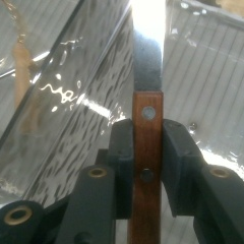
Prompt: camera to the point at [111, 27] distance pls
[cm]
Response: 21.9 centimetres

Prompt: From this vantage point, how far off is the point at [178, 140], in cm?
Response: 7.6 centimetres

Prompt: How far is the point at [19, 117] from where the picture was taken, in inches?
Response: 5.4 inches

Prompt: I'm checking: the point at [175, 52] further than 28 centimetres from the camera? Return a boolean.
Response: false

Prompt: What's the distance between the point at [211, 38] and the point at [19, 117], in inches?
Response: 7.6 inches

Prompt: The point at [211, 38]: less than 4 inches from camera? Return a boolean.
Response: false

